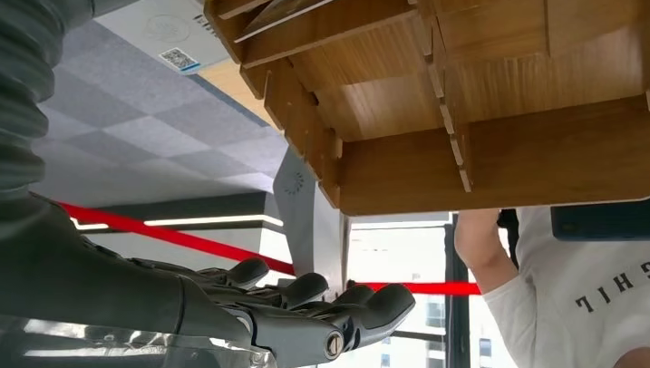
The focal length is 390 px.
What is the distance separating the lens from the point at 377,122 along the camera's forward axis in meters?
0.295

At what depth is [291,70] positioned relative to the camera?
0.263 metres

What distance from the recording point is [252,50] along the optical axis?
216 mm

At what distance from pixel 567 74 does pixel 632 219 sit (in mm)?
240

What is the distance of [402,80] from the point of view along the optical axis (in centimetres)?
25.9

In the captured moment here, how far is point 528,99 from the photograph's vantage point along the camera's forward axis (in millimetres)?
251

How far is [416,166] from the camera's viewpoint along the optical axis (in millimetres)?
284

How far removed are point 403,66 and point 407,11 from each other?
61 mm

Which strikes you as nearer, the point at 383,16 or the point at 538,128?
the point at 383,16

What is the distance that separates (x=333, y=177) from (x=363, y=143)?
37 mm

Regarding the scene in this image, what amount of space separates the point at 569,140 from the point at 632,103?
0.122ft

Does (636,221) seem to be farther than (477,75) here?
Yes

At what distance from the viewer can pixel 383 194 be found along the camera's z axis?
28.9 centimetres

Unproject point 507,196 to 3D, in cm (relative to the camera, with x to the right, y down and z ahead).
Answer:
(11.3, 0.8, 24.7)

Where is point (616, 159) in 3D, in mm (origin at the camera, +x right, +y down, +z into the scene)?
(165, -14, 228)

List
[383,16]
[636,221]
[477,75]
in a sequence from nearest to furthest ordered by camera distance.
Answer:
1. [383,16]
2. [477,75]
3. [636,221]

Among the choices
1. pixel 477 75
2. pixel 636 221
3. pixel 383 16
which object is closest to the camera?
pixel 383 16

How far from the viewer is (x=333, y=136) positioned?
310 millimetres

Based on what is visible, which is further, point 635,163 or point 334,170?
point 334,170

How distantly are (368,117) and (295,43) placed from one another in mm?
103

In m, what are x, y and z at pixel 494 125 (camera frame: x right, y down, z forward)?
(0.113, -0.039, 0.268)

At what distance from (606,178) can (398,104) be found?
13.0 centimetres

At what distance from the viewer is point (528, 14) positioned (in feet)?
0.646
